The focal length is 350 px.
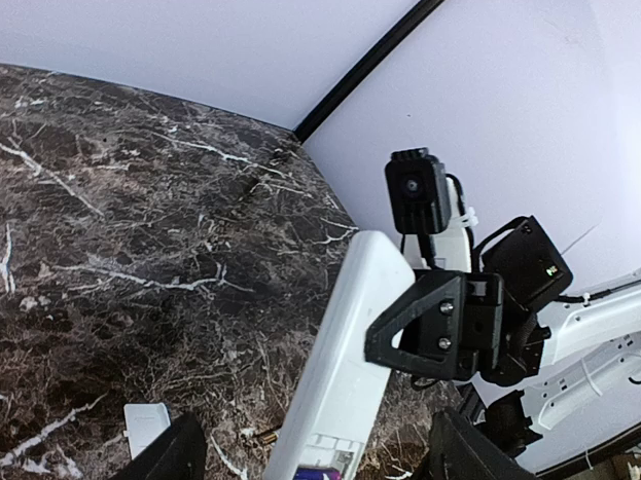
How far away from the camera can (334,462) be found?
141 millimetres

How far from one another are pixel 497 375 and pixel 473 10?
0.761 meters

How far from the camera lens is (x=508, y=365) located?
26.8cm

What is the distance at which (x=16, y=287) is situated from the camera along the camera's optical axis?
21.4 centimetres

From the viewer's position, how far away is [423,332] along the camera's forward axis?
0.194 m

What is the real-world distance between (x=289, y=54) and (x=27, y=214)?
58.8cm

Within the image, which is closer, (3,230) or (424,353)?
(424,353)

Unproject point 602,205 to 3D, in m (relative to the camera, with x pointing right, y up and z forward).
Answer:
(0.528, 0.066, 0.514)

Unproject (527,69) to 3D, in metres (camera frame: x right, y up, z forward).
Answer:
(0.427, 0.350, 0.583)

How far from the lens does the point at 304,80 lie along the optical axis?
0.754 meters

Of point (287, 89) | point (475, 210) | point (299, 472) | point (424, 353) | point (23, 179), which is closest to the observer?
point (299, 472)

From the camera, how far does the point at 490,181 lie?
0.650 metres

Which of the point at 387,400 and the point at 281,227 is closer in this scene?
the point at 387,400

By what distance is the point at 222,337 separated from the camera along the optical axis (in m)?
0.344

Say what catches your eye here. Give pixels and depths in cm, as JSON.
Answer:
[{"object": "batteries", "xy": [316, 476], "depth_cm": 13.1}]

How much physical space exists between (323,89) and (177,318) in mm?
687

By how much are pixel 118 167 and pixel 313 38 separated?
0.492m

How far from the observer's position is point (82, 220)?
0.300 metres
